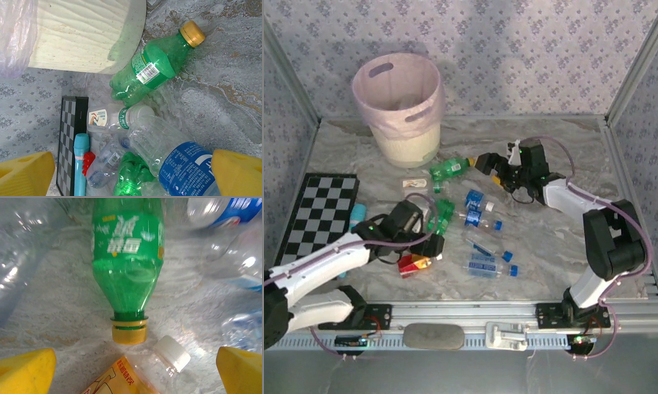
Distance of the small red block at (87, 161) relative to the surface at (150, 179)? (Unit: m) Leave out the unit. Answer: 0.283
What's the straight distance from the surface at (31, 87) over to the surface at (27, 106)? (Unit: m) Leave out the unit. Answer: 0.077
please estimate depth for the surface at (31, 87)
(Unit: m) Leave out the unit. Answer: 0.639
Find the depth of the surface at (23, 45). (Unit: m) Leave out the unit. Answer: 0.215
Can you tell how far the surface at (118, 158) is from the camera? (Unit: m) Leave out the unit. Answer: 0.269
Is the distance from the camera to the surface at (150, 179) smaller than the distance from the camera to the small red block at (87, 161)? Reply YES or NO. Answer: YES
